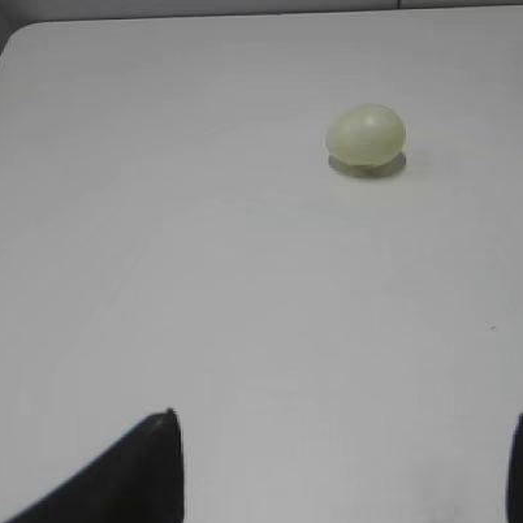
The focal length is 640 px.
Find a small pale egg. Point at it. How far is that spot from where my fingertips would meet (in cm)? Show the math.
Where the fingertips would meet: at (341, 458), depth ≈ 12.0 cm
Small pale egg: at (367, 135), depth ≈ 45.5 cm
Ahead = object depth − fingertip depth = 45.5 − 12.0 = 33.5 cm
Right of the fingertips ≈ 2.5 cm
Down from the fingertips ≈ -14.1 cm
Distance = √(ahead² + right² + down²) = √(33.5² + 2.5² + (-14.1)²) = 36.4 cm
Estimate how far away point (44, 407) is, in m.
0.37
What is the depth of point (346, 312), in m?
0.40
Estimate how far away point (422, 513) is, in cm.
32.1
